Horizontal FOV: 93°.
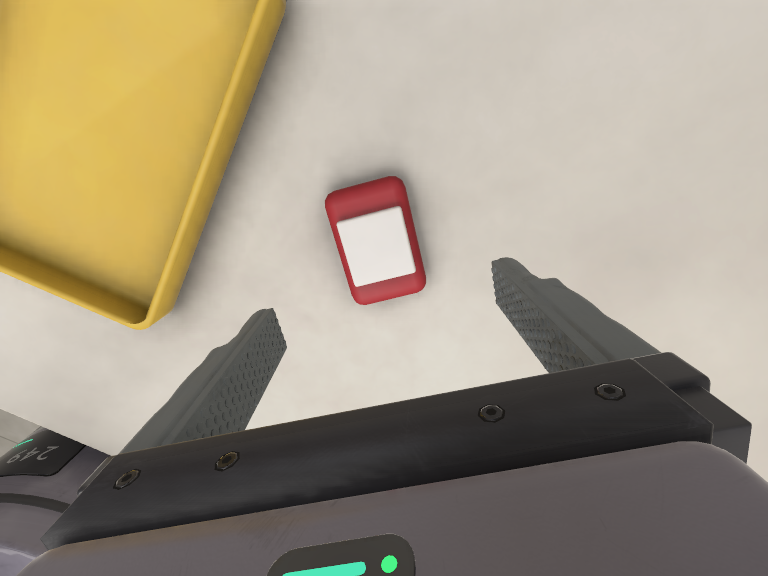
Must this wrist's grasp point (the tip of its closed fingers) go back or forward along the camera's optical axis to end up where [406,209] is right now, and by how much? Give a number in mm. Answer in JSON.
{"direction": "forward", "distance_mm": 159}

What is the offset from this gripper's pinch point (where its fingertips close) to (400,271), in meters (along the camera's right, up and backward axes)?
(0.016, 0.025, -0.166)

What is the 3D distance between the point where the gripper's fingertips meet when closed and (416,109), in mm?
234

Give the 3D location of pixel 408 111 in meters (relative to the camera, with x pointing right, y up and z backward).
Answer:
(0.023, 0.164, -0.339)

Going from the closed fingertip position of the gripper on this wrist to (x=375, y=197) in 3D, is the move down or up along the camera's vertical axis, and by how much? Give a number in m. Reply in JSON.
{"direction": "up", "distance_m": 0.093}

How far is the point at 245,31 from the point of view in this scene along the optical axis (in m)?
0.31

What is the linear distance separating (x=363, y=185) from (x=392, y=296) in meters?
0.11

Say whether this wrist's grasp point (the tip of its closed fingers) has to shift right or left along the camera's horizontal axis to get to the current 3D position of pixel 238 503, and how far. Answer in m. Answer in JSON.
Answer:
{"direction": "left", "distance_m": 0.024}

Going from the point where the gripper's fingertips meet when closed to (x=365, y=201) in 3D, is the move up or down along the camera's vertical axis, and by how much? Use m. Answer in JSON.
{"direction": "up", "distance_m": 0.089}

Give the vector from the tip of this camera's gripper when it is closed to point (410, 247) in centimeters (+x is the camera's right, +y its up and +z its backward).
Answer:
(2.5, 4.8, -16.0)

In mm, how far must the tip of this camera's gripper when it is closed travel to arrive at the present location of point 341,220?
179

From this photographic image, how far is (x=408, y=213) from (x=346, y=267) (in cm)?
8.0

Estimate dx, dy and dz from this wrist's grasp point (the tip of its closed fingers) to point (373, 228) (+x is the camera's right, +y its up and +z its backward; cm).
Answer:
(-1.0, 6.4, -15.3)

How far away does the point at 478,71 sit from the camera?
328mm

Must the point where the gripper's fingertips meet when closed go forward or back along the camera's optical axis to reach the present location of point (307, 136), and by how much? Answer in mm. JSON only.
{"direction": "forward", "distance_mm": 160}

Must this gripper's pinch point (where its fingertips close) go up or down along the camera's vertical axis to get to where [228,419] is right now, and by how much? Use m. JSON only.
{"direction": "down", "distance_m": 0.036}

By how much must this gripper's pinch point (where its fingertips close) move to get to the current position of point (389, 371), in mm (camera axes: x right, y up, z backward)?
(6, -89, -244)

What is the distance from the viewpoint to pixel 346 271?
365mm

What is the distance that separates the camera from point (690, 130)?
345 millimetres

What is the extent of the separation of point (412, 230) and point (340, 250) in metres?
0.07
